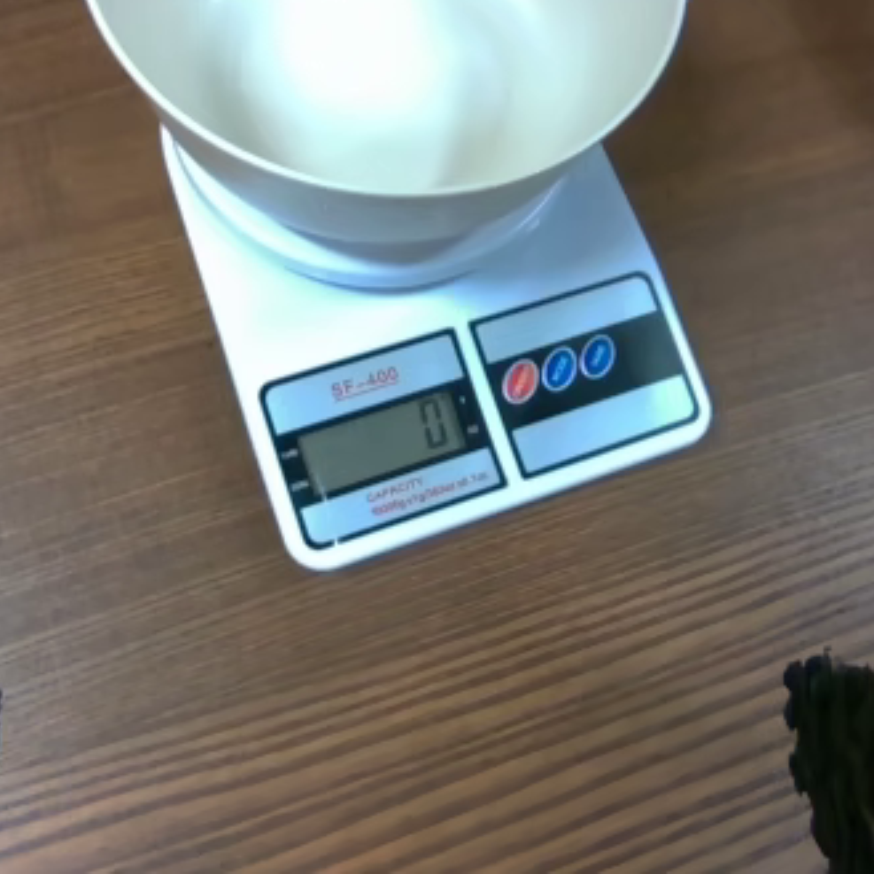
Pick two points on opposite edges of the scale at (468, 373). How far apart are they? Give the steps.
Actual size: about 15.0 cm
Edge pixels: (227, 359), (640, 227)
Size in pixels = sqrt((640 - 227)^2 + (359 - 227)^2) = 434 px
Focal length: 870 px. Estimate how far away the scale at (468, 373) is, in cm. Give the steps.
Distance = focal length * actual size / size in pixels = 870 * 15.0 / 434 = 30.1 cm
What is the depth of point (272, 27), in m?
0.288
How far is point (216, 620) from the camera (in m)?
0.276
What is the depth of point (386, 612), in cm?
28.3
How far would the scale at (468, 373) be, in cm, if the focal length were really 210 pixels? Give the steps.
Distance = focal length * actual size / size in pixels = 210 * 15.0 / 434 = 7.3 cm
